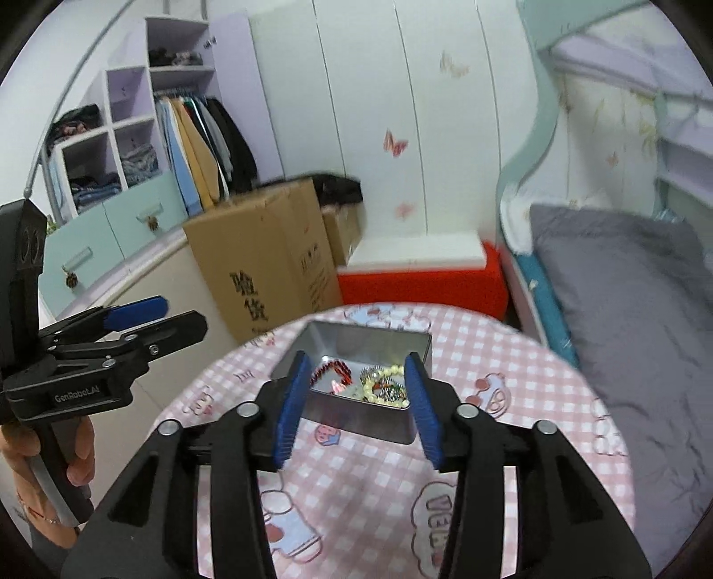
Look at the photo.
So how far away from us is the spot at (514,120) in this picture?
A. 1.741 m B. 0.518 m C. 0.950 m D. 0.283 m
C
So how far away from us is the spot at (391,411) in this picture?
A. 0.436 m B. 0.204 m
B
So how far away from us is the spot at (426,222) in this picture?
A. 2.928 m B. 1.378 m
B
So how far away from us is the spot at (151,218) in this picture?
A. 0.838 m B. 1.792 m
A
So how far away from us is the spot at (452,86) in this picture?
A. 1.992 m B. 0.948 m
B
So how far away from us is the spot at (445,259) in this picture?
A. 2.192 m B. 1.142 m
B
